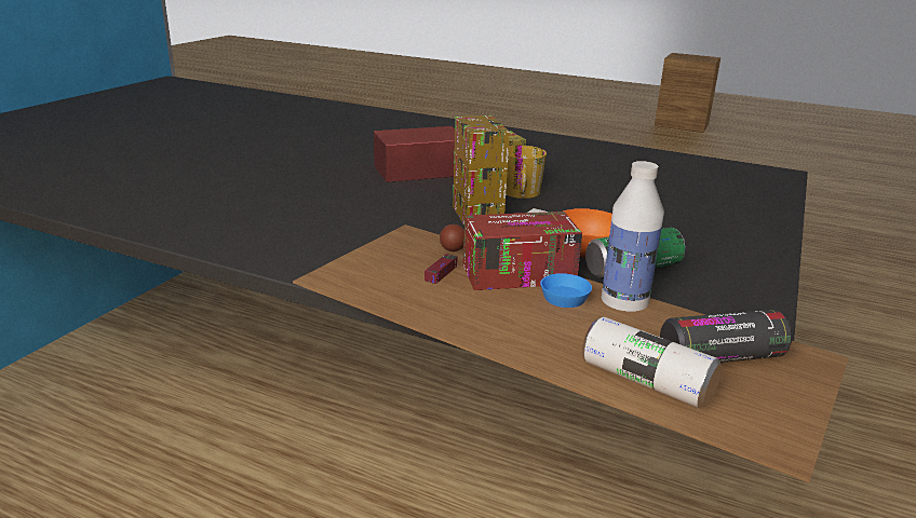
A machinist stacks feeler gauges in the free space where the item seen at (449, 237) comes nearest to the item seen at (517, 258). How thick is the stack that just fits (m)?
roughly 0.032 m
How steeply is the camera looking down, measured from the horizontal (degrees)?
roughly 26°
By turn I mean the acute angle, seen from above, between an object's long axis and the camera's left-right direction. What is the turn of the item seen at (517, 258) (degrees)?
roughly 11°
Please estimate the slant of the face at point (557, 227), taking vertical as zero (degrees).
roughly 90°
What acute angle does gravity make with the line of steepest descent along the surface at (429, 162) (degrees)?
roughly 0°
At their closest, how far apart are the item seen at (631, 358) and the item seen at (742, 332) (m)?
roughly 0.006 m
